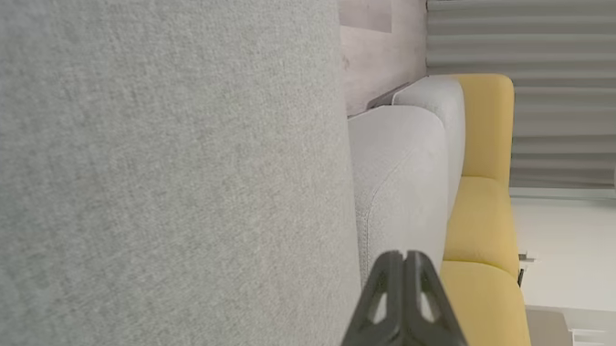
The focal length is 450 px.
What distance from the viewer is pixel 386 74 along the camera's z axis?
2164mm

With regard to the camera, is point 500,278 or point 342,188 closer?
point 342,188

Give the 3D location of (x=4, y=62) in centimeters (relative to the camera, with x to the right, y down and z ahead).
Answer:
(-6.8, -2.5, 11.8)

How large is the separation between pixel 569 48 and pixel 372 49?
6.821ft

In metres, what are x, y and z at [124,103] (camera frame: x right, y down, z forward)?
(-0.054, -0.020, 0.149)

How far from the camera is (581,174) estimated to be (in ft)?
10.648

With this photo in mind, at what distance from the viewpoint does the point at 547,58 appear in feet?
10.367

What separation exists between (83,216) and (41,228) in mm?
12

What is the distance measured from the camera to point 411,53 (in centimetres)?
281.1

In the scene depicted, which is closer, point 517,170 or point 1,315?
point 1,315

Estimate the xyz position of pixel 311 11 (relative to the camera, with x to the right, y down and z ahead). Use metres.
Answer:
(0.004, -0.100, 0.297)

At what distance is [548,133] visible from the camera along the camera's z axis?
3273 millimetres

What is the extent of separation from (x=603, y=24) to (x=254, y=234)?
11.996 feet

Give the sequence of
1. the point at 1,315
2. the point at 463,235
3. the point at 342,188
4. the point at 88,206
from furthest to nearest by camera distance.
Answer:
the point at 463,235, the point at 342,188, the point at 88,206, the point at 1,315

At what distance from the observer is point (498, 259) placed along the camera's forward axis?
1648 mm

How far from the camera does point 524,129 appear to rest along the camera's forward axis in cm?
333.5

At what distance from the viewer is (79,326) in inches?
5.15

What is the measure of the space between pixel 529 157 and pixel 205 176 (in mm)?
3665

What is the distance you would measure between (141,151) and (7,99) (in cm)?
4.1

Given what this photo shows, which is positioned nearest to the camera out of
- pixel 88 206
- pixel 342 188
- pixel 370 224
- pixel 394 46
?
pixel 88 206

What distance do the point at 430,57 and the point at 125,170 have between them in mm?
3583

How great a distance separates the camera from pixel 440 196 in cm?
119.8

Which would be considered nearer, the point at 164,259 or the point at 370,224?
the point at 164,259
